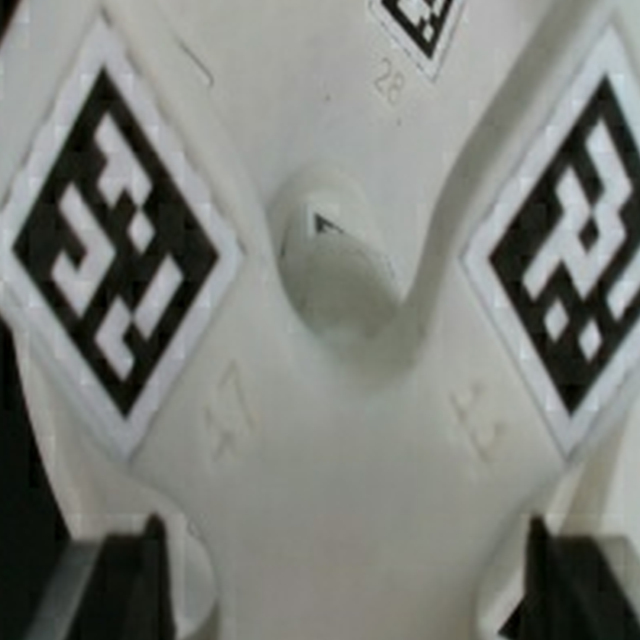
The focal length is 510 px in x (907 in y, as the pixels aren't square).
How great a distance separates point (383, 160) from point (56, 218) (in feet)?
0.417

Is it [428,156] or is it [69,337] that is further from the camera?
[428,156]

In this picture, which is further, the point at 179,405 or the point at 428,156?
the point at 428,156

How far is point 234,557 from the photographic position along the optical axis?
77mm

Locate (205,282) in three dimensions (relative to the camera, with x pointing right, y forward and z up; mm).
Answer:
(-15, 68, 3)

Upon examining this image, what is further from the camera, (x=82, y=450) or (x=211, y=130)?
(x=82, y=450)

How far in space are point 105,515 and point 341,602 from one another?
0.390 feet

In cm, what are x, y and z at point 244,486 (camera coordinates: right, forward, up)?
(-1.1, 7.5, -1.4)

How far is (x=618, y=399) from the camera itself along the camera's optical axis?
7.5 centimetres

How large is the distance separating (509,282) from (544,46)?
1.8 cm

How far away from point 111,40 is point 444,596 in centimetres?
6.5

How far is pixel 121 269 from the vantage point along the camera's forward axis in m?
0.067

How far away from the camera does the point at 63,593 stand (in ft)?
0.231

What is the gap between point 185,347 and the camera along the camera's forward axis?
70 mm

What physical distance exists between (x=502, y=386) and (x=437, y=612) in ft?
0.074

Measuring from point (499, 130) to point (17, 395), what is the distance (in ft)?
0.590

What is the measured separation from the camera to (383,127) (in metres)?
0.175

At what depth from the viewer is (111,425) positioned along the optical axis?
0.071 metres

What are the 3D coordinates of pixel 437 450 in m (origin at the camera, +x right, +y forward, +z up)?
(0.017, 0.075, -0.011)

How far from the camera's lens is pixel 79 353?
0.227 ft

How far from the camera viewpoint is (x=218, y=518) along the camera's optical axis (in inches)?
2.98
